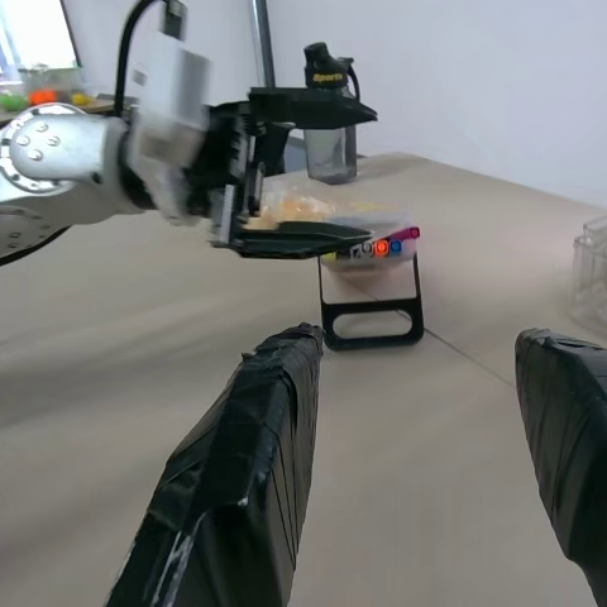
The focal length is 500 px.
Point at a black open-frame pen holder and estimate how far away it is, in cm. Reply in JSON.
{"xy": [410, 306], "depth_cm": 39.9}
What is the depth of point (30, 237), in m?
0.292
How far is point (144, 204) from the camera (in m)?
0.300
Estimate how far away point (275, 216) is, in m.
0.584
